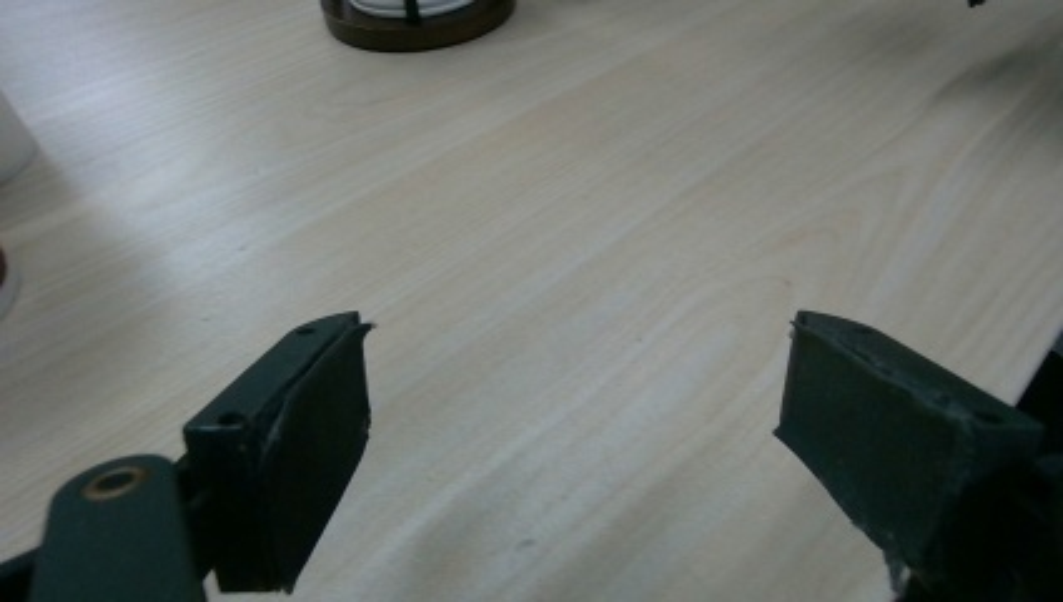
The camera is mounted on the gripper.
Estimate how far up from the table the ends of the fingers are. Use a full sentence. The tool tip's height over the table is 0.035 m.
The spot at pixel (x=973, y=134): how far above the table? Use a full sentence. Relative to the table, the height of the spot at pixel (x=973, y=134) is 0.000 m.
